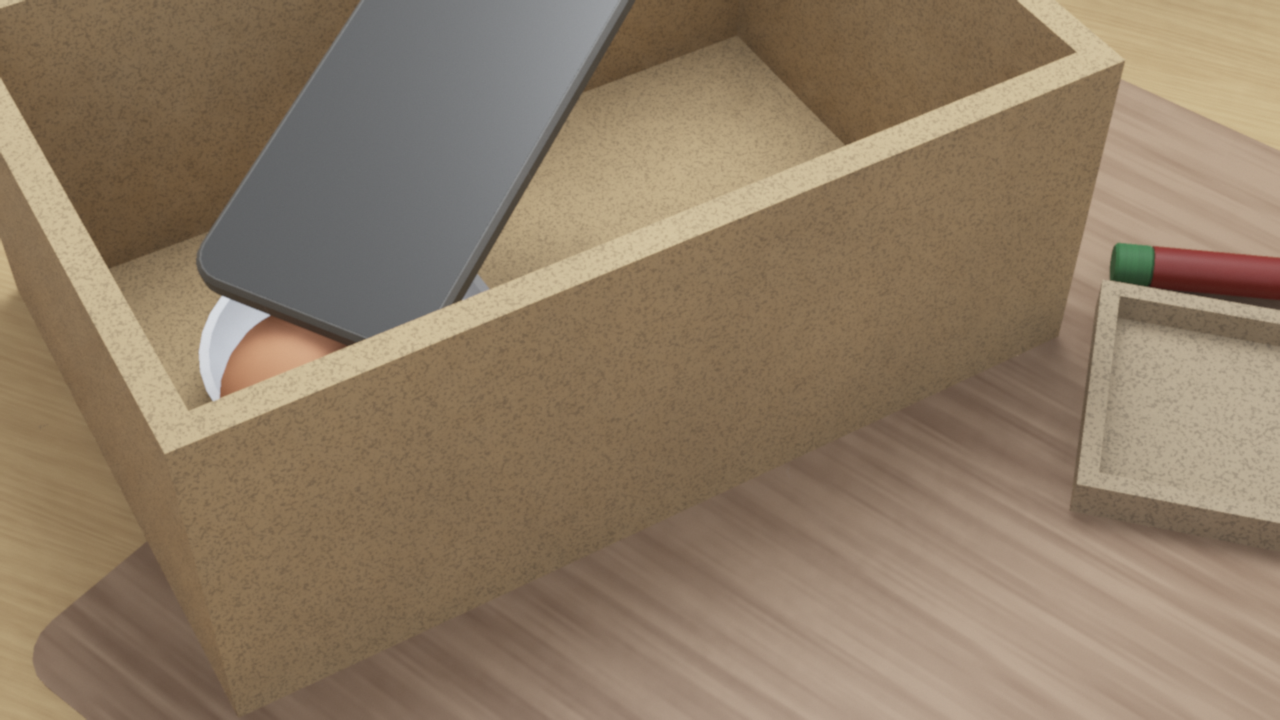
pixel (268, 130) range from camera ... 67.3 cm
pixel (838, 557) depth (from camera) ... 59.9 cm
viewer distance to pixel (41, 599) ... 58.8 cm
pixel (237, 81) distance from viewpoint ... 65.2 cm
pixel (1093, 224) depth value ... 69.9 cm
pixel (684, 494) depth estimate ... 60.5 cm
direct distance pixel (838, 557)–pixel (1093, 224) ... 18.0 cm
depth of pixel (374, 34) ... 58.6 cm
